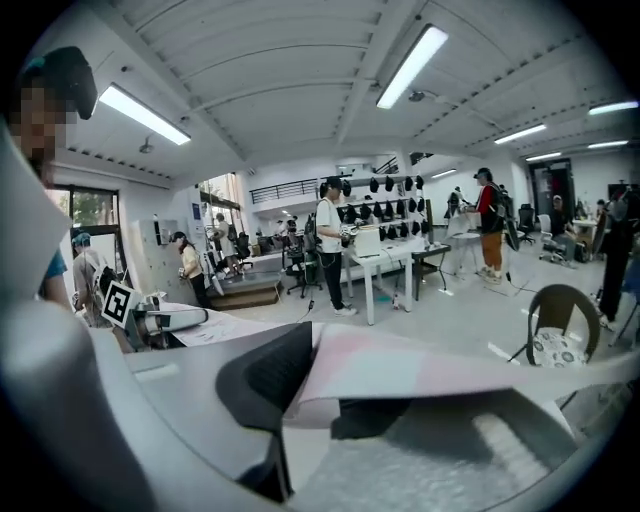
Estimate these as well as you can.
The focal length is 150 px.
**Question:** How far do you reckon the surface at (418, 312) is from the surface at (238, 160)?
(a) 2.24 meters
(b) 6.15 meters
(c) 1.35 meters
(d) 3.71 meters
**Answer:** d

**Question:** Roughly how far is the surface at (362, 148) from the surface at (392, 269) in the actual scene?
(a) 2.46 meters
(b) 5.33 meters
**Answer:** a

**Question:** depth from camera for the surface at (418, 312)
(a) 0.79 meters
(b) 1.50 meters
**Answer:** b

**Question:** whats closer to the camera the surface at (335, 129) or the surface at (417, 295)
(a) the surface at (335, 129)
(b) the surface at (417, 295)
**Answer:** b

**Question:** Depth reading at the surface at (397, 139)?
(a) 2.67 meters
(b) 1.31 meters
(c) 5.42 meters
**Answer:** a

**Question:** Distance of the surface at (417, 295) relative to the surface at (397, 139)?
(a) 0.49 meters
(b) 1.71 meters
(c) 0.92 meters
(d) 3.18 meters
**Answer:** d

